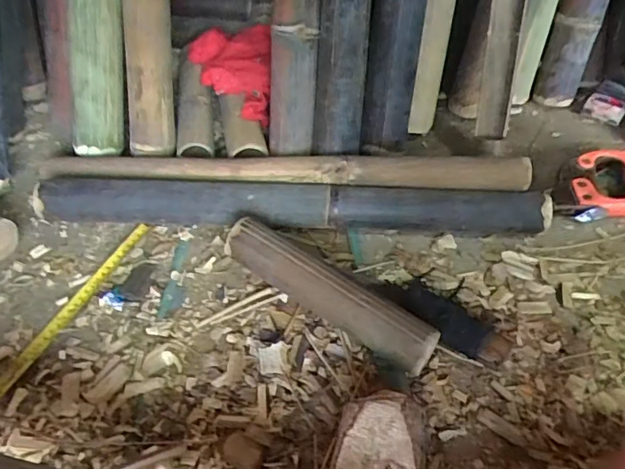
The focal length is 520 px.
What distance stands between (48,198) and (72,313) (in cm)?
15.7

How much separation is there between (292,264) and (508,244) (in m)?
0.29

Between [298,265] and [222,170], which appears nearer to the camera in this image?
[298,265]

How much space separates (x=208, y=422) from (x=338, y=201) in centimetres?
29.8

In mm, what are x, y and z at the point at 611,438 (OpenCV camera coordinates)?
(288, 196, 499)

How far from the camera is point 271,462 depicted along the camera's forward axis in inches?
19.04

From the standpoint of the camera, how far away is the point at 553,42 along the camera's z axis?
2.645 ft

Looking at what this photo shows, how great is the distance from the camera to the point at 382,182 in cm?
66.6

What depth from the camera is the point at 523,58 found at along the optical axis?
792mm

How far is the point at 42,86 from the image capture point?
2.734ft

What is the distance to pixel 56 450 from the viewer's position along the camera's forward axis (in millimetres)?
498

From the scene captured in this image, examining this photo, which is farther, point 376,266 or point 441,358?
point 376,266

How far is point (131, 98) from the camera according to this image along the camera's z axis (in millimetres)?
726

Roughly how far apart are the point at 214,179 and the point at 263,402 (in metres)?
0.30

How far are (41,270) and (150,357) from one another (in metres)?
0.20

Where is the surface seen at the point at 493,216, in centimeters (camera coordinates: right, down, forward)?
(22.4, -2.2, 64.2)

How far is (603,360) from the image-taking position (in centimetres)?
56.1

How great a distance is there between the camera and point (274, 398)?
0.53m

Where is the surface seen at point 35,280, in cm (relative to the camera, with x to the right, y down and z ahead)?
(-33.9, 5.6, 63.4)

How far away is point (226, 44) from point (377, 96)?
0.27 metres

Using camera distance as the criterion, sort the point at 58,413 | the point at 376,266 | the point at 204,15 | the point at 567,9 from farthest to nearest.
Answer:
the point at 204,15 > the point at 567,9 > the point at 376,266 > the point at 58,413

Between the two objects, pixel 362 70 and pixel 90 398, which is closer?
pixel 90 398

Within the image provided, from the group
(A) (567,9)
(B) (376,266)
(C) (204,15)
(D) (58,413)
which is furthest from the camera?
(C) (204,15)
